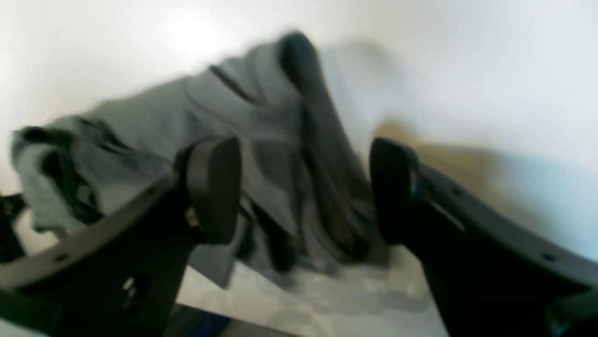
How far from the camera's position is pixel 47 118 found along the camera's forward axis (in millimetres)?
285

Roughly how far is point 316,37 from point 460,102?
0.267 ft

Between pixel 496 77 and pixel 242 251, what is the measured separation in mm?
170

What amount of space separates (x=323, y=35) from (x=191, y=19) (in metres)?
0.092

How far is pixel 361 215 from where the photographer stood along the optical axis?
14.0 centimetres

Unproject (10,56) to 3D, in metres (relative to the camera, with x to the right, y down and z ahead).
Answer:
(-0.319, -0.124, 0.275)

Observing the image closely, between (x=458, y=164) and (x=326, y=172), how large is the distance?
70 mm

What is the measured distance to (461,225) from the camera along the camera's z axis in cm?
6.3

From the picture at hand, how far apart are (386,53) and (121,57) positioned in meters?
0.204

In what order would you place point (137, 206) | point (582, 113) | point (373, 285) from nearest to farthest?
point (137, 206) < point (582, 113) < point (373, 285)

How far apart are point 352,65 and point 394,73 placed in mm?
22

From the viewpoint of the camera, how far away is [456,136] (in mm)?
130

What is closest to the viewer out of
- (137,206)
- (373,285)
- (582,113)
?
(137,206)

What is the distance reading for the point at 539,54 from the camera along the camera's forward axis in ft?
0.349

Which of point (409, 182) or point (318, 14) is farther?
point (318, 14)

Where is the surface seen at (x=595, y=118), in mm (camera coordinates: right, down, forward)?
(125, -21, 106)

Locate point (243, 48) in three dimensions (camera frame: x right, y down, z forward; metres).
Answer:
(-0.035, -0.074, 0.159)

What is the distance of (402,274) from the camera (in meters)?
0.173

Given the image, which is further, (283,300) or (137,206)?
(283,300)

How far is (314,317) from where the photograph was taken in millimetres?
227

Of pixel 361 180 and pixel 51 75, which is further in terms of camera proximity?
pixel 51 75

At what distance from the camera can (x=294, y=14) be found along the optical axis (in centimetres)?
14.1

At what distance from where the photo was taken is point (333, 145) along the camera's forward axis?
5.27 inches
